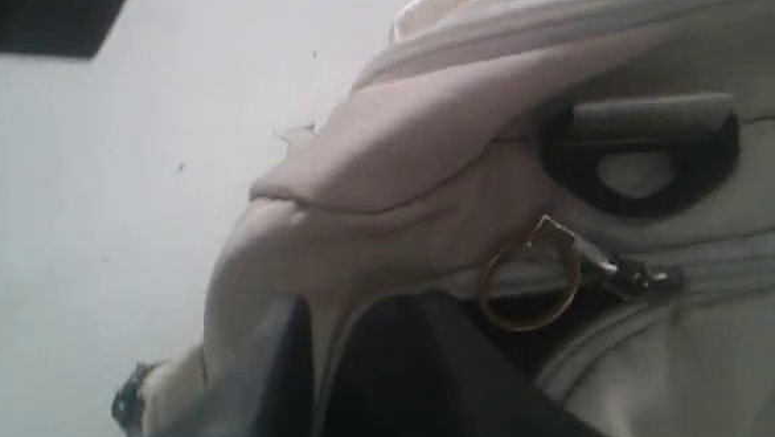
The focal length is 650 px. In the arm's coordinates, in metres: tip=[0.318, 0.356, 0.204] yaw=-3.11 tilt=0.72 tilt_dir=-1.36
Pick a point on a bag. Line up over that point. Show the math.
Bag: at (546, 162)
Going straight down, the gripper lands at: (406, 387)
Error right in the image ≈ 0.047 m
Error up in the image ≈ 0.057 m
Image right, in the arm's axes = (cos(yaw), sin(yaw)) = (cos(-3.11), sin(-3.11)) = (-1.000, -0.032)
Image up, in the arm's axes = (-sin(yaw), cos(yaw)) = (0.032, -1.000)
Move = error right · image right + error up · image up = 0.047 · (-1.000, -0.032) + 0.057 · (0.032, -1.000) = (-0.045, -0.059) m
Goal = tip + move = (0.318, 0.356) + (-0.045, -0.059) = (0.273, 0.297) m
Distance to move = √((-0.045)² + (-0.059)²) = 0.074 m
Already lined up (within 0.02 m)? 0.074 ≥ 0.02, so no
